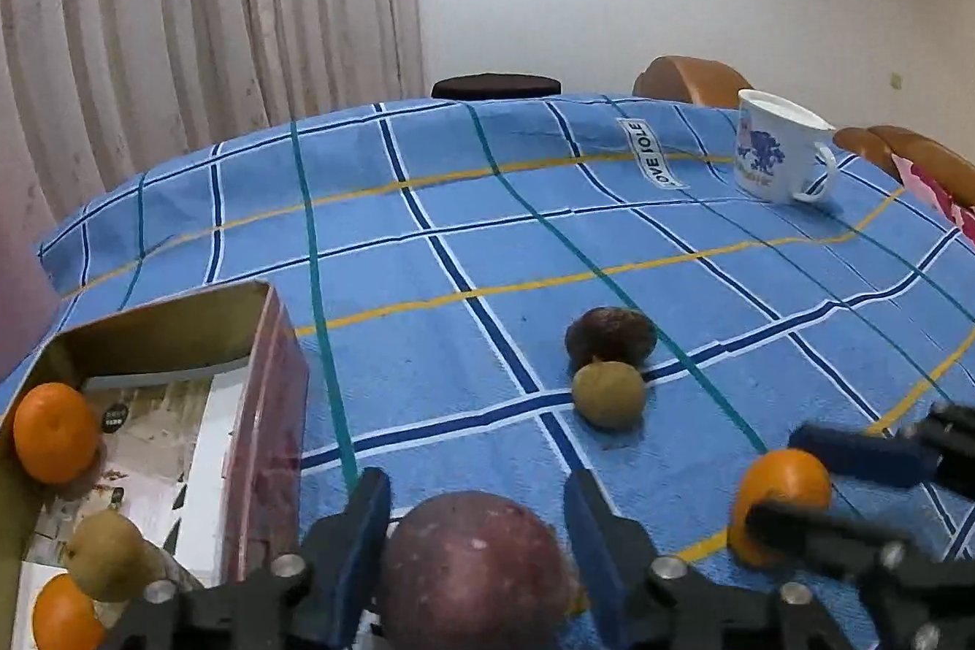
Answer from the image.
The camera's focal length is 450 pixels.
width check, the dark wrinkled fruit at pixel x=613, y=334 vs 40 mm: is it wider
A: No B: Yes
A: No
For a two-finger grasp, how wide is the greenish-brown fruit at pixel x=609, y=393?
A: 115 mm B: 28 mm C: 56 mm
B: 28 mm
What distance is the box at pixel x=223, y=324 from the camera at?
A: 184 mm B: 662 mm C: 97 mm D: 349 mm
A: 184 mm
Need the closer of the dark wrinkled fruit at pixel x=613, y=334 and the dark stool at pixel x=488, y=83 to the camera.
A: the dark stool B: the dark wrinkled fruit
B: the dark wrinkled fruit
need distance the dark stool at pixel x=488, y=83 to the box at pixel x=223, y=324
A: 6948 mm B: 2104 mm C: 3823 mm D: 12628 mm
B: 2104 mm
